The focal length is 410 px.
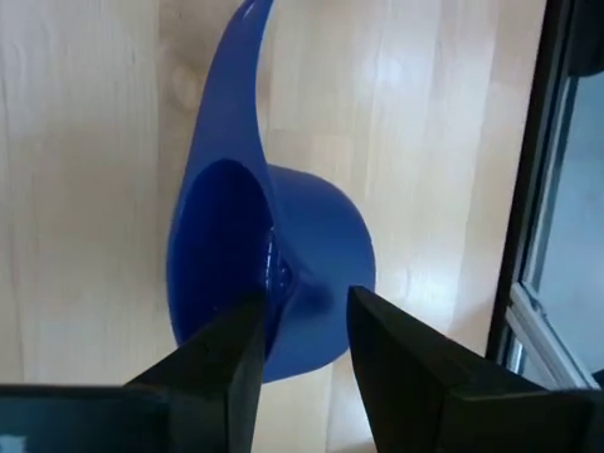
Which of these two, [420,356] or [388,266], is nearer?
[420,356]

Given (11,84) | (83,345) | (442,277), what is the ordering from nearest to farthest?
1. (11,84)
2. (83,345)
3. (442,277)

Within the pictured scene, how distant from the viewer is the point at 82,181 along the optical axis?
139mm

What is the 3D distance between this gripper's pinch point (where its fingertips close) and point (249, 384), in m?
0.04

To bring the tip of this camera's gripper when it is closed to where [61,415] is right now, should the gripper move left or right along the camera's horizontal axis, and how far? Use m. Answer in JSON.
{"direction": "left", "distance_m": 0.022}

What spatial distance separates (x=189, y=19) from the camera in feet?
0.51

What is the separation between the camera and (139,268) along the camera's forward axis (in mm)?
155

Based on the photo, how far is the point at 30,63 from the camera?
0.12m

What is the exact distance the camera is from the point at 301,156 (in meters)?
0.19

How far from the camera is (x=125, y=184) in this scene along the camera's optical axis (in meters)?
0.15

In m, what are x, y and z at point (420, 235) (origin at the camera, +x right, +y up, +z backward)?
(0.068, -0.005, -0.240)

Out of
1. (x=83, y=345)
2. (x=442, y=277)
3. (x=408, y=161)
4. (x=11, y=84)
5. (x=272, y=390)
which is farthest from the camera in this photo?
(x=442, y=277)

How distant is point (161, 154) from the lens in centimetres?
15.5

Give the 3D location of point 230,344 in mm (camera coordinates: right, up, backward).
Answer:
(-13, -21, -71)

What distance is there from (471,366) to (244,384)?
0.04 metres

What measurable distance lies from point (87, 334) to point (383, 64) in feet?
0.59

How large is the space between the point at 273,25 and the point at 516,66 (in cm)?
15.2

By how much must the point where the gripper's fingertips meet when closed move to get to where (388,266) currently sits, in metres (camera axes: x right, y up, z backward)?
(0.047, -0.002, -0.124)

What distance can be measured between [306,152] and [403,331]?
12.7 cm

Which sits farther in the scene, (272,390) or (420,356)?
(272,390)

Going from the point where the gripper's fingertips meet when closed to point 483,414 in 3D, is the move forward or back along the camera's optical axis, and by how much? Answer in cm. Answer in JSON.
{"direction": "back", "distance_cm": 5.8}

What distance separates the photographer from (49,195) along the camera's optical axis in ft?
0.44

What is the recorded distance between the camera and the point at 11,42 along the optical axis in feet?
0.40

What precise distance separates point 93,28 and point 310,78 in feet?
0.30

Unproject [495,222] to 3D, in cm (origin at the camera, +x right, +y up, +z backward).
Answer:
(12.0, 0.3, -26.6)

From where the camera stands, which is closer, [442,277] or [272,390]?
[272,390]

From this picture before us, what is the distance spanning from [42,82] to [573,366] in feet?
1.05
